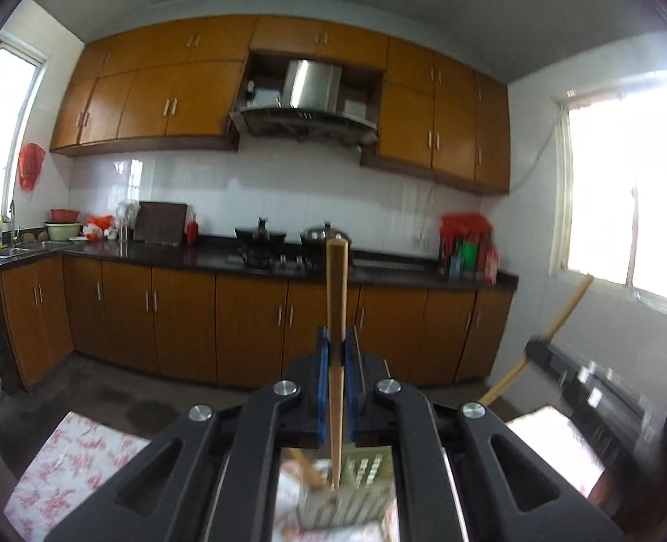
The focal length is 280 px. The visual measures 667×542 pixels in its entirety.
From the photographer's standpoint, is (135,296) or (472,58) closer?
(135,296)

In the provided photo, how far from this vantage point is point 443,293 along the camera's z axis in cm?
153.7

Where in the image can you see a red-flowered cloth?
(74, 463)

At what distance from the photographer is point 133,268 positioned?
120.0 cm

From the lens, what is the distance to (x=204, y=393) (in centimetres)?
136.1

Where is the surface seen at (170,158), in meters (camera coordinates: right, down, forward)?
(-1.196, -0.818, 1.635)

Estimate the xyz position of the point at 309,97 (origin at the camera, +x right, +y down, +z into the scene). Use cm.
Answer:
(-14.8, -106.2, 143.4)

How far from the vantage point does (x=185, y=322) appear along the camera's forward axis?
1303 millimetres

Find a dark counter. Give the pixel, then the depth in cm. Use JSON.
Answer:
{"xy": [181, 255], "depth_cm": 142.0}

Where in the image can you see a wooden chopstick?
[337,289]

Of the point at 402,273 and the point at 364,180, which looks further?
the point at 364,180

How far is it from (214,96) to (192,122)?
0.202m

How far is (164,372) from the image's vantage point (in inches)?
52.45

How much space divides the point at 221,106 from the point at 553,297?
2328 mm

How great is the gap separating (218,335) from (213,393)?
38.1 cm

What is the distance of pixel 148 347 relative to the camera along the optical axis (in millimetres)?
1286

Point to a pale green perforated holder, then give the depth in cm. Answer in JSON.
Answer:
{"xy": [360, 494], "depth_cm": 24.0}

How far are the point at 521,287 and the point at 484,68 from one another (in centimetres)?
175.5

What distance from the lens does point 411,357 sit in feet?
5.199

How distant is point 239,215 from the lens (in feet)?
5.908
